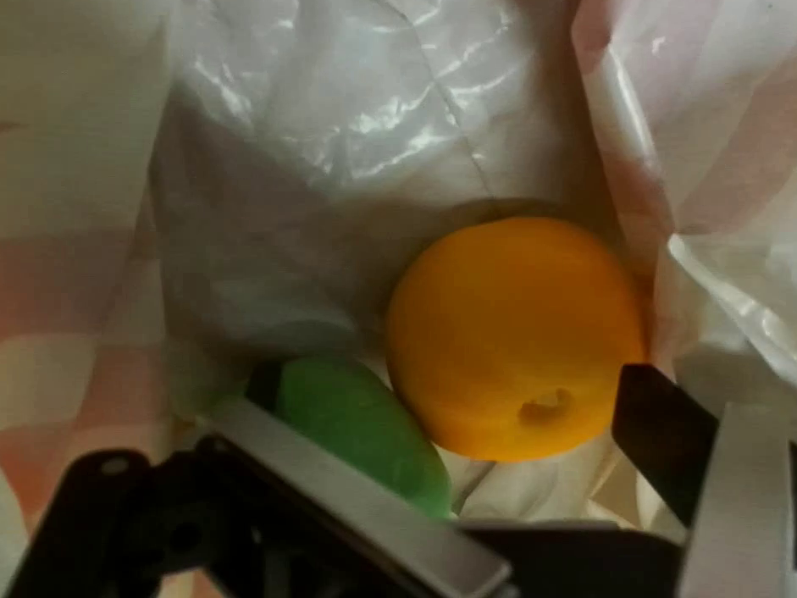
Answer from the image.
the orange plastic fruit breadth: 72 mm
